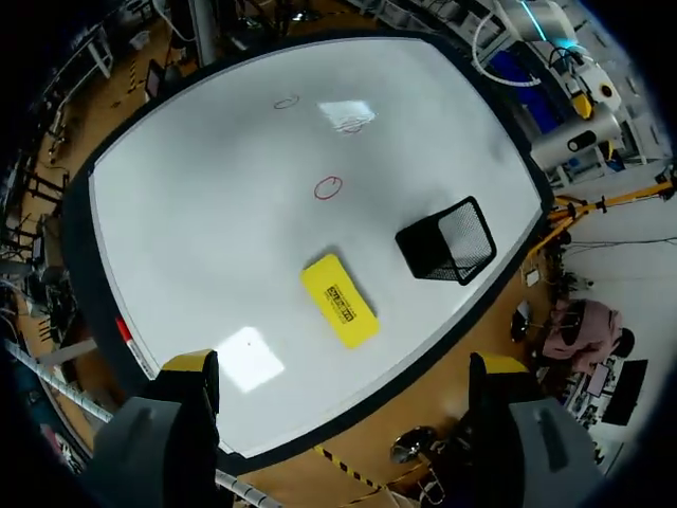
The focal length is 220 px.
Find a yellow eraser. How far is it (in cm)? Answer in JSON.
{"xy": [325, 279], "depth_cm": 25.0}
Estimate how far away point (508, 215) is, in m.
0.366
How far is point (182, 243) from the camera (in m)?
0.232
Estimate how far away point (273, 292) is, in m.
0.257
